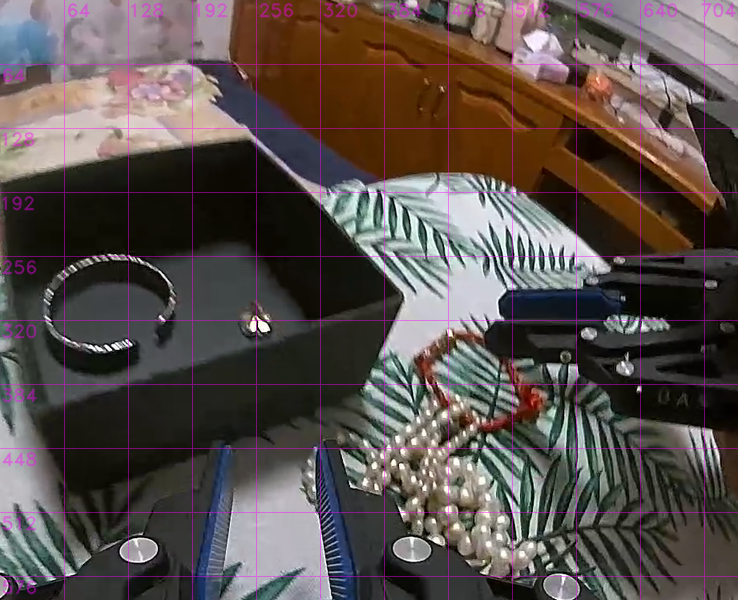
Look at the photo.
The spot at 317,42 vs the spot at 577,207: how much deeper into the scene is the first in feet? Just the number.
0.8

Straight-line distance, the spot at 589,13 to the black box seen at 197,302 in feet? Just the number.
5.6

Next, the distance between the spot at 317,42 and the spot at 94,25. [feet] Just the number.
2.8

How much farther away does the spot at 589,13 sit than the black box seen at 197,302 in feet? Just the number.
3.6

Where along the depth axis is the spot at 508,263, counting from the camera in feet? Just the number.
1.1

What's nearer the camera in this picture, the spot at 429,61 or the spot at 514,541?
spot at 514,541

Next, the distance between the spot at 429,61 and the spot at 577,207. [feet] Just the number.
2.0

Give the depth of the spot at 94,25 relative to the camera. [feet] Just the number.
4.8

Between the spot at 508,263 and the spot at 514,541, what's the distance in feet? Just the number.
0.6

